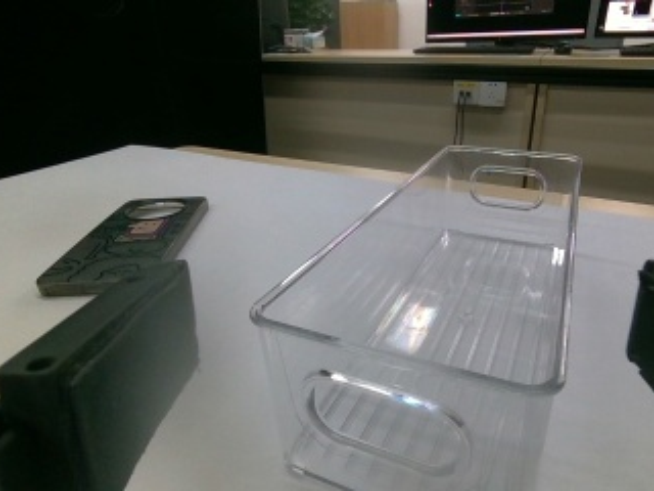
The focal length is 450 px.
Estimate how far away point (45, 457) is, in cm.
5.6
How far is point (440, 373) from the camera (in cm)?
12.1
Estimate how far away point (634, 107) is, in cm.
130.1
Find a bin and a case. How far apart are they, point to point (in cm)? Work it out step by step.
Bin: pixel (430, 307), depth ≈ 27.7 cm
Case: pixel (125, 244), depth ≈ 34.0 cm
Difference across the image ≈ 22.9 cm
Depth difference = 34.0 - 27.7 = 6.3 cm
Straight-line distance = sqrt(difference across the image^2 + depth difference^2) = sqrt(22.9^2 + 6.3^2) = 23.8 cm
